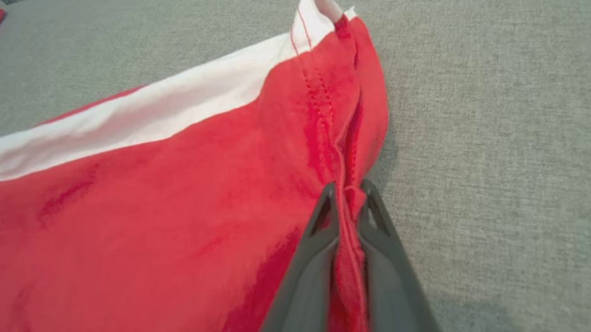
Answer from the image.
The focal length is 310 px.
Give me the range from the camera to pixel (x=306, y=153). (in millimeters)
About 114 millimeters.
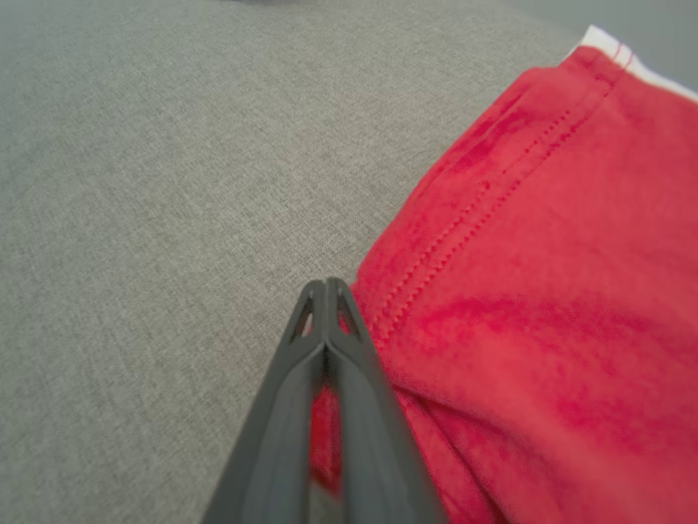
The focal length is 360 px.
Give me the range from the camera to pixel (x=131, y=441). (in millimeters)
About 96 millimeters.
